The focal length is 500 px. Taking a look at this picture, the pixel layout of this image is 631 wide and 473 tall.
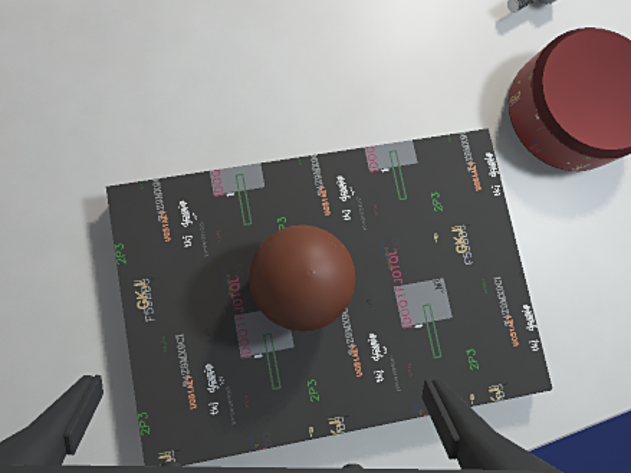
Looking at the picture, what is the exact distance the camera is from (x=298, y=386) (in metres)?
0.279

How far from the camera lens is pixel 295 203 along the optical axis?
296mm

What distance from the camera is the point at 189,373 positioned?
0.887ft

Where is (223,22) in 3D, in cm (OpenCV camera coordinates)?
(-6.1, -14.1, 32.8)

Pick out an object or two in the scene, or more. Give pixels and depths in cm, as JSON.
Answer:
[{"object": "can", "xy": [587, 99], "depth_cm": 31.9}, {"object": "book", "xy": [394, 322], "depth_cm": 29.4}, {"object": "ball", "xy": [302, 278], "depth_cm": 23.4}]

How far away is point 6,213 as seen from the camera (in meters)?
0.286

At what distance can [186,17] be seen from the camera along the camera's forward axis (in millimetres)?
324

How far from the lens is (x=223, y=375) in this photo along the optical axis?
0.273 m

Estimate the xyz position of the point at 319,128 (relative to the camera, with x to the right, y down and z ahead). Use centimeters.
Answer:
(0.2, -7.0, 32.6)

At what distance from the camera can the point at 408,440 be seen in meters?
0.302

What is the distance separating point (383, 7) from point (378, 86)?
0.188 ft

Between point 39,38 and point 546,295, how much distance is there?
1.190 ft

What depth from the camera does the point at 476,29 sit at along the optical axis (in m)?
0.356
